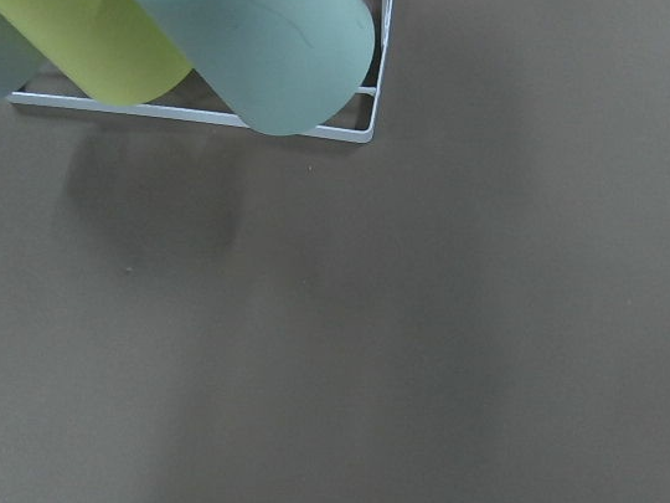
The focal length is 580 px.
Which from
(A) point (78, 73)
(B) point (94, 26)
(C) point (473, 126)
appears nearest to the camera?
(B) point (94, 26)

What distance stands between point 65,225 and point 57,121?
66mm

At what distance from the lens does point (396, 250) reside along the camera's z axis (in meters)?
0.33

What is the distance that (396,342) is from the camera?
317 millimetres

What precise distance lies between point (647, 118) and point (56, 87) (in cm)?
35.2

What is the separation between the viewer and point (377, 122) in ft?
1.11

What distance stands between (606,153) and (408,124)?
0.11m

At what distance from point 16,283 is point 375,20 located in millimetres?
263

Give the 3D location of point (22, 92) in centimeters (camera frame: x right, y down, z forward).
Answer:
(-19.1, -9.7, 35.5)

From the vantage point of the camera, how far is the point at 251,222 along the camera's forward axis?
1.097 feet

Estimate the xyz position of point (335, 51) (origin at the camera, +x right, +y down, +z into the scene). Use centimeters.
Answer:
(0.0, -7.8, 22.4)

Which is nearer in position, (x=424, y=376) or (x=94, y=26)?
(x=94, y=26)

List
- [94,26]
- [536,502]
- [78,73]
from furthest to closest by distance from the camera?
[536,502], [78,73], [94,26]

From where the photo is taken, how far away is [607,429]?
0.992 feet

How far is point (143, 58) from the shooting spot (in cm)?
24.0

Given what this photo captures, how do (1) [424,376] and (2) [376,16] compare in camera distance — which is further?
(2) [376,16]

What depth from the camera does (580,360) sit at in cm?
30.9

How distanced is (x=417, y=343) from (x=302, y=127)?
0.14m

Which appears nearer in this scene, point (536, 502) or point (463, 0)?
point (536, 502)

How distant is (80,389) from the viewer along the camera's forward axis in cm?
32.5

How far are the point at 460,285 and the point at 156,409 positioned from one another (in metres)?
0.18

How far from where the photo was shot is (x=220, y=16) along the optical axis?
191mm

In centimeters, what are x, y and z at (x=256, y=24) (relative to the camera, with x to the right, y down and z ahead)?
(-2.7, -7.8, 19.7)
